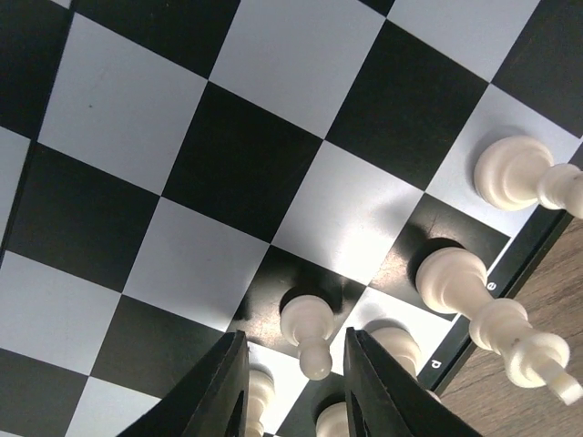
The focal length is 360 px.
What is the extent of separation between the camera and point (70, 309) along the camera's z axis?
101 mm

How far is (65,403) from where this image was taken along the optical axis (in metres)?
0.11

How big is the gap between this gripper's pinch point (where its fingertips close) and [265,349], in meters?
0.02

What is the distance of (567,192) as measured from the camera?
72 mm

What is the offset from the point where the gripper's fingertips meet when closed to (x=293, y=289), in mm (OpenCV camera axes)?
(-1, -15, 9)

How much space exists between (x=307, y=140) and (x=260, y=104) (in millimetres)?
15

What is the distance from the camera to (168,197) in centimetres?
9.3

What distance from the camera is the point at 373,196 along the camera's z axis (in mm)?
97

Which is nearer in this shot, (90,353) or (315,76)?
(315,76)

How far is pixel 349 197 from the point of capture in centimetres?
9.7

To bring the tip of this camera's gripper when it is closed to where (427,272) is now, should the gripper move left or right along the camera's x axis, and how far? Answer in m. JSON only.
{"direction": "right", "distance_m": 0.037}

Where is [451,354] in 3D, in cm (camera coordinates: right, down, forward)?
(5.1, 4.4, 11.6)

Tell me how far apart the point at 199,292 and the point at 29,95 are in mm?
64

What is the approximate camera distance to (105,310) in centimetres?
10.2

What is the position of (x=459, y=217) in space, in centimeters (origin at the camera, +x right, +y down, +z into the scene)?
(4.7, -0.1, 10.1)

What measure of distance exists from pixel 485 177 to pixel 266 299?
0.226ft

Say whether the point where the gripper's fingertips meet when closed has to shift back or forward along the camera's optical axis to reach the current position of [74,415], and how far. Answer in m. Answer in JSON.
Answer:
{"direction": "forward", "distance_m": 0.018}

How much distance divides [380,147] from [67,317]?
0.329ft

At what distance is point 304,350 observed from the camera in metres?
0.09

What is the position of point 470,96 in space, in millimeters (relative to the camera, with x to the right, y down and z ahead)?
(45, -32, 91)

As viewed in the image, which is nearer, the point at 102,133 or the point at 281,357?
the point at 102,133

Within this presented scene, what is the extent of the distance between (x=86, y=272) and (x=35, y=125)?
40mm

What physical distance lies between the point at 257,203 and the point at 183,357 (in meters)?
0.05

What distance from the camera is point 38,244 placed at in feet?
0.31

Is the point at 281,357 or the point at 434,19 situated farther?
the point at 281,357
